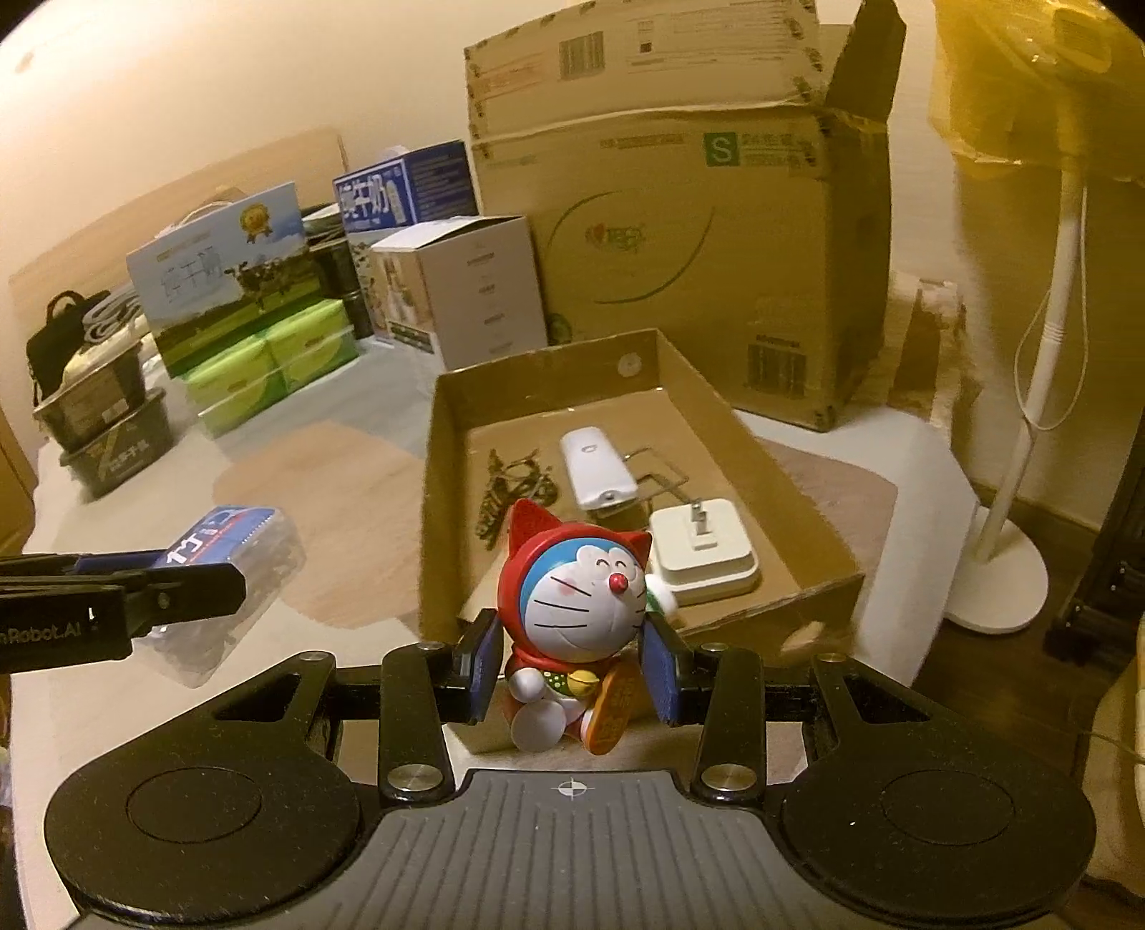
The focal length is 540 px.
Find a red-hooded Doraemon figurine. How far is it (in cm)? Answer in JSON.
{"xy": [570, 589], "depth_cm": 12.5}
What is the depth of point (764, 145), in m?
0.31
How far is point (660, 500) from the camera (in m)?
0.39
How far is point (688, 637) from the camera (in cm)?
22.0
